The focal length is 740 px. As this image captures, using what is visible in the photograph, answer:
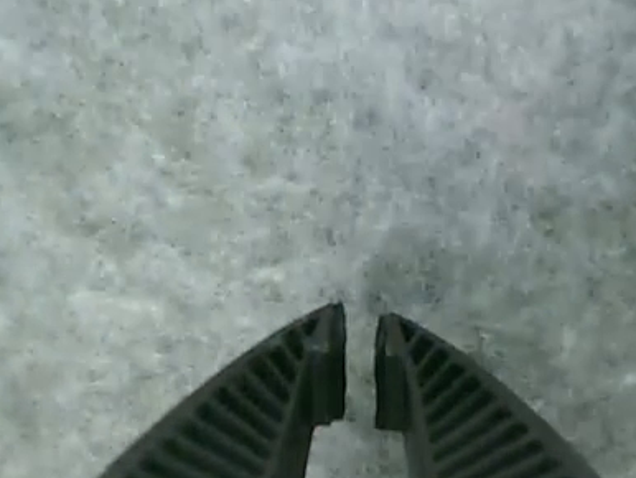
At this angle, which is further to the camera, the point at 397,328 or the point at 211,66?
the point at 211,66

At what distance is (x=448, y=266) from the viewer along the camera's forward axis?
140 mm

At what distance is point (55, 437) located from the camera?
0.476 feet

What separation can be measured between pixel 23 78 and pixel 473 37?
0.288ft

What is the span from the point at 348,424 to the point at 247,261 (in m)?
0.036

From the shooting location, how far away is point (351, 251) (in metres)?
0.142

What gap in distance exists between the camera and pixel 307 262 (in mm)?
143

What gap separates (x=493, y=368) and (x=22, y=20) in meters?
0.113

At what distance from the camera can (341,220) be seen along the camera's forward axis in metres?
0.143

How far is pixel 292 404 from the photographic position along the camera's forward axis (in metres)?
0.108

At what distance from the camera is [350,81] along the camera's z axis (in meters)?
0.145

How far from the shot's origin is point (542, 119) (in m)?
0.140

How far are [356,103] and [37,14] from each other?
0.065 m

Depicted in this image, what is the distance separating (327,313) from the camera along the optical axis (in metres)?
0.125

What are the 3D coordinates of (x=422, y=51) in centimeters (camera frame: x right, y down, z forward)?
(2.1, -3.7, 14.4)

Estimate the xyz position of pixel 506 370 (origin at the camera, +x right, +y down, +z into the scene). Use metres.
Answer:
(0.035, 0.025, 0.137)

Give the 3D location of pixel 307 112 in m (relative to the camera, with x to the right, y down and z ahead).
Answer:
(-0.002, -0.025, 0.146)

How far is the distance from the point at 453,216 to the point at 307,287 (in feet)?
0.102

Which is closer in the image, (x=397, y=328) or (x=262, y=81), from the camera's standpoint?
(x=397, y=328)

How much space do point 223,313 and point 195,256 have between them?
0.040 ft
